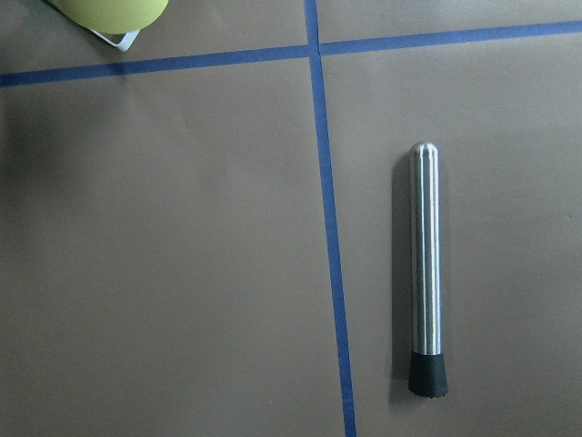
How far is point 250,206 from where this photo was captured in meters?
0.35

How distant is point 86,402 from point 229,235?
18.9 cm

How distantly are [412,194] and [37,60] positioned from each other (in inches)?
12.60

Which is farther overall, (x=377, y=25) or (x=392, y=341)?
(x=392, y=341)

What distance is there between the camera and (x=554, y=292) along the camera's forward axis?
14.55 inches

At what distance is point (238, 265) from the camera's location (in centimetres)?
35.6

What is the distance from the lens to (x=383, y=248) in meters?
0.36

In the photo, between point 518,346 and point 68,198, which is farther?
point 518,346

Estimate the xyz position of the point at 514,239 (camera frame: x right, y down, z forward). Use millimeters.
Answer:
(192, 16, 364)

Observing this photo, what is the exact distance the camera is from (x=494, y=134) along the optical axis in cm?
35.6

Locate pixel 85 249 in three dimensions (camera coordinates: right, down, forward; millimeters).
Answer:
(-171, 24, 350)

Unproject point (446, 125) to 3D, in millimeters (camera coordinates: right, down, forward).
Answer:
(129, -80, 354)

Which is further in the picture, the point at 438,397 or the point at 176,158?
the point at 438,397

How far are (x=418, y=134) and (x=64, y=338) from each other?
343 mm

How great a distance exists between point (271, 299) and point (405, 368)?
132 millimetres

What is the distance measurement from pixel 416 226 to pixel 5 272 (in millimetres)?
340

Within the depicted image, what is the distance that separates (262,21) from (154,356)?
29.2cm

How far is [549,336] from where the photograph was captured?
1.224ft

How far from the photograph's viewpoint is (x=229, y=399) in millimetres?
365

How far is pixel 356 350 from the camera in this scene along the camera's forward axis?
1.202 feet

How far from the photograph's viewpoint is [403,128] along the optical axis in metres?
0.35
